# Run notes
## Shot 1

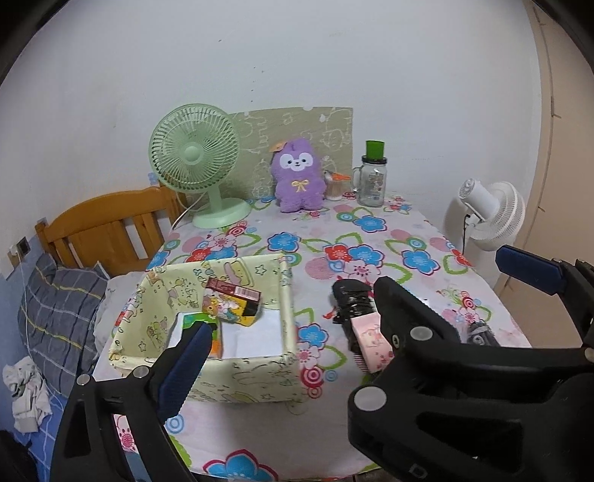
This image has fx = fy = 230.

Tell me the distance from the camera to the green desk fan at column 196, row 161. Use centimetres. Approx. 45.4 centimetres
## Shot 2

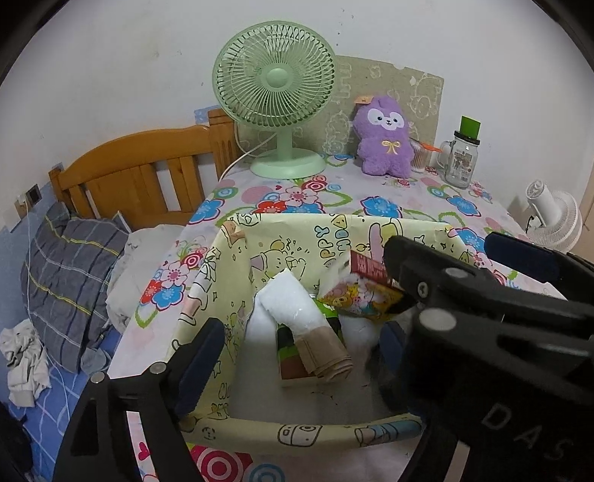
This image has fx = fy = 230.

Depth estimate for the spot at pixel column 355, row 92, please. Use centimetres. Approx. 50.5 centimetres
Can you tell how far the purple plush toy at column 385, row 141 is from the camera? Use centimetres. Approx. 46.2 centimetres
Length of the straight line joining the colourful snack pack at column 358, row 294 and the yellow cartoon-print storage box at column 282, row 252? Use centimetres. Approx. 7.2 centimetres
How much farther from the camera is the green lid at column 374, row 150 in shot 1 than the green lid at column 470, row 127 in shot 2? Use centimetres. 17.3 centimetres
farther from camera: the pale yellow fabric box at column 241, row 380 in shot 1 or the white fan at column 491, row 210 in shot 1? The white fan
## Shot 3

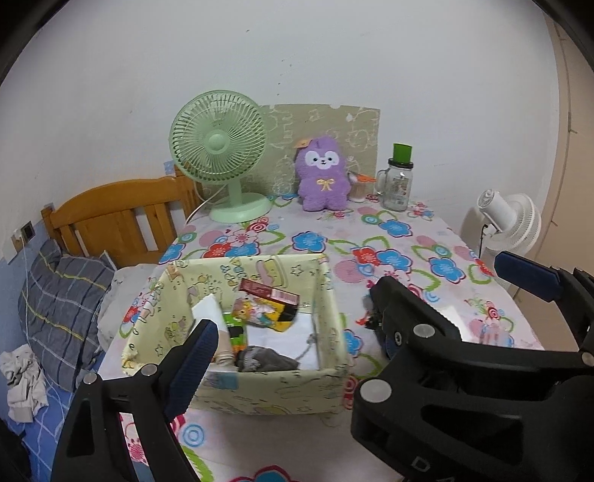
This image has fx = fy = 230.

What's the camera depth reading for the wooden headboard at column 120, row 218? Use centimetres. Approx. 70.0 centimetres
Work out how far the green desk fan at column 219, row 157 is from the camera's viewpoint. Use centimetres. Approx. 44.7 centimetres
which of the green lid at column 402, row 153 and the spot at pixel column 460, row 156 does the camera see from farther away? The spot at pixel column 460, row 156
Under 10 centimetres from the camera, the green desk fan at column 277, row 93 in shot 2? Nope
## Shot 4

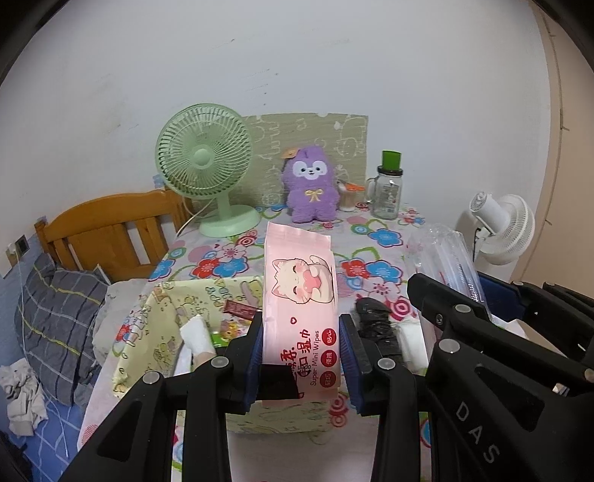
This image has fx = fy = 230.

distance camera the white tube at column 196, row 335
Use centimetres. Approx. 24.2 centimetres
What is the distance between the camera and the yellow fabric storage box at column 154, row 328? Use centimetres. Approx. 22.3 centimetres
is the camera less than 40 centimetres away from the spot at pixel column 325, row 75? Nope
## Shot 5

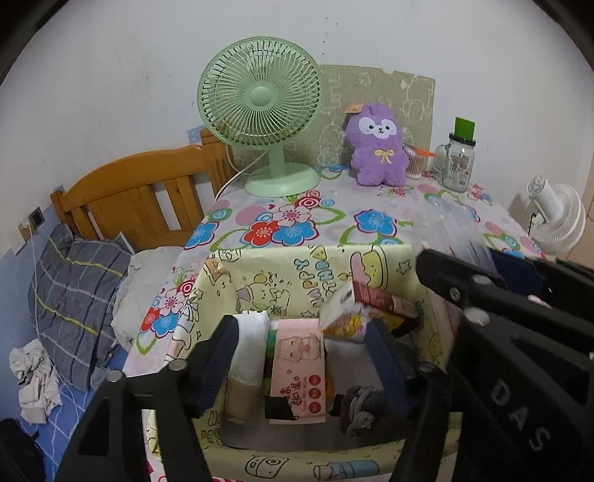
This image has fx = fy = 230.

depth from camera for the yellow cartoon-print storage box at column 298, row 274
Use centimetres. Approx. 18.7 centimetres
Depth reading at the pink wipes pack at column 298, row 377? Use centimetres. Approx. 15.0 centimetres
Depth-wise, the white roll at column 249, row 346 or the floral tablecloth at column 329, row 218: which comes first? The white roll
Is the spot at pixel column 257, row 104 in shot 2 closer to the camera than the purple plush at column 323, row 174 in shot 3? Yep
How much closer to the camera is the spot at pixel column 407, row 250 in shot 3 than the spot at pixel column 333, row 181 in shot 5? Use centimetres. 8.3 centimetres
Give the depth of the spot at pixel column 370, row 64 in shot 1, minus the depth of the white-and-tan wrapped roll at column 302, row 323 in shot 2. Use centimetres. 38.8 centimetres
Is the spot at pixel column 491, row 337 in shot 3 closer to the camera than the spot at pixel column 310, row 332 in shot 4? Nope
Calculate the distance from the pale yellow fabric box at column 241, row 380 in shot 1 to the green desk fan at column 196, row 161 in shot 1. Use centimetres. Approx. 44.3 centimetres
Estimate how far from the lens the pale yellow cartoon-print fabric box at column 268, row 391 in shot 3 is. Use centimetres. Approx. 15.1 centimetres
